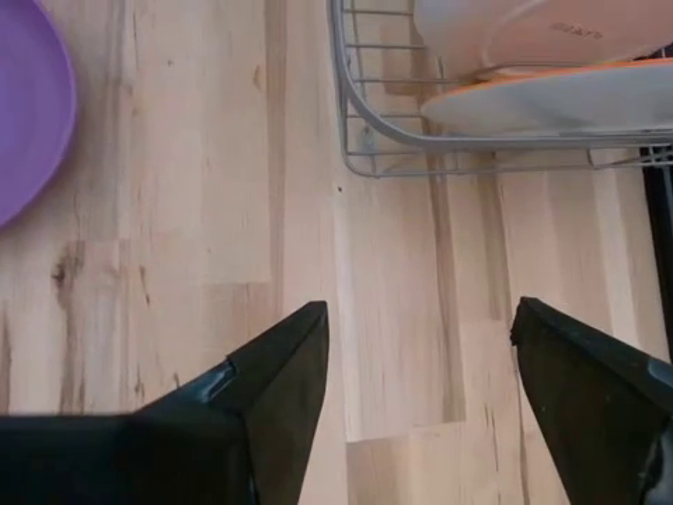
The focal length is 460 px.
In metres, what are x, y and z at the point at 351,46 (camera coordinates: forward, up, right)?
(0.336, 0.152, 0.011)

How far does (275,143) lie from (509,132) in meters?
0.166

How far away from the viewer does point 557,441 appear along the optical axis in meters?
0.082

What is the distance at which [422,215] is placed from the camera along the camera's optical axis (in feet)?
1.085

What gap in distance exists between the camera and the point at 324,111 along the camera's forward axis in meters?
0.332

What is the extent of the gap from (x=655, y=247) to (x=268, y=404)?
0.399m

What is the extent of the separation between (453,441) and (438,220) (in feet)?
0.514

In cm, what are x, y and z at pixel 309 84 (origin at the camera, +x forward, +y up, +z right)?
(33.4, 12.2, -1.9)

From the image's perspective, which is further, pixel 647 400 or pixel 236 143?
pixel 236 143

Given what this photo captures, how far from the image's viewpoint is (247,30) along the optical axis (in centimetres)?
33.3

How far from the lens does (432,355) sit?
31.6 centimetres

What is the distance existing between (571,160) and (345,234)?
0.650 feet

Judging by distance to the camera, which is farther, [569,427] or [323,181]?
[323,181]

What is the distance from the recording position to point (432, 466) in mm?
304

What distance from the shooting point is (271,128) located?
0.325 m

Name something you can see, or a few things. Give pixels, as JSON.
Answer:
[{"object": "rack", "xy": [394, 140]}]

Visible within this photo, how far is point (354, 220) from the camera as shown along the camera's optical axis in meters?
0.323
